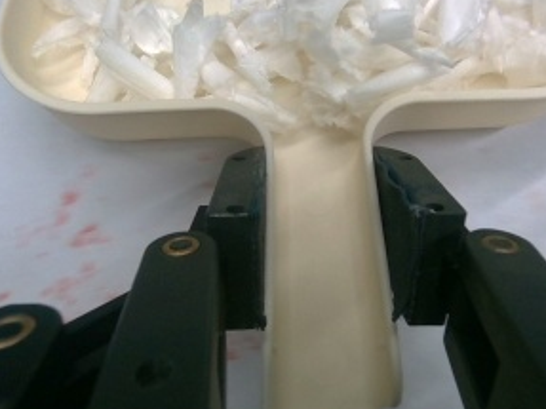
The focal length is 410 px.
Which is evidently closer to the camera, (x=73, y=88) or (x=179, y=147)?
(x=73, y=88)

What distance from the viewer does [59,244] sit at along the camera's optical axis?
132 millimetres

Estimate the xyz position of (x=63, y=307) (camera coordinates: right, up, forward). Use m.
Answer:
(-0.063, -0.031, 0.127)

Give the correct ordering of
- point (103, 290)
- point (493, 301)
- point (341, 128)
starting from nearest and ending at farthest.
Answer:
point (493, 301) < point (341, 128) < point (103, 290)

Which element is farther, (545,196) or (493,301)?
(545,196)

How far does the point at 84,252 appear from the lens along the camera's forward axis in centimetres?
13.1

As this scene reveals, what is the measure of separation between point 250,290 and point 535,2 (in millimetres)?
105

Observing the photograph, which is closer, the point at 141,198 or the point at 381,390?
the point at 381,390

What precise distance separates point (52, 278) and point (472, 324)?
0.119 meters

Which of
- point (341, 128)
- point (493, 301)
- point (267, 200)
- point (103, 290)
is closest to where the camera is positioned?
point (493, 301)

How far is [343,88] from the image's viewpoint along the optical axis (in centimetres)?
10.0

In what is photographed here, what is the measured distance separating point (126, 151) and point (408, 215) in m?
0.101

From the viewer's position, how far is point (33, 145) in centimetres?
14.2

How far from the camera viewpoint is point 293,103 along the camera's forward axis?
0.106 m

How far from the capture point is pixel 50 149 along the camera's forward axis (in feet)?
0.463

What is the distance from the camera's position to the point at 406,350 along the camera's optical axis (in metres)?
0.113

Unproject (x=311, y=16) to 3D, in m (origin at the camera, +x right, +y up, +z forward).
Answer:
(0.009, 0.044, 0.095)

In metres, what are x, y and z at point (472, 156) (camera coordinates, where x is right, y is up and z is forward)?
(0.064, 0.015, 0.128)

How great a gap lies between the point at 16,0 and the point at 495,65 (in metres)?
0.127

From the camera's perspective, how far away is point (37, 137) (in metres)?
0.143

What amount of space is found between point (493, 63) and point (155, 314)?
10.4 centimetres

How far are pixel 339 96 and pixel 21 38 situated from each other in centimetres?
8.4

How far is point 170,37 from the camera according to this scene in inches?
4.36
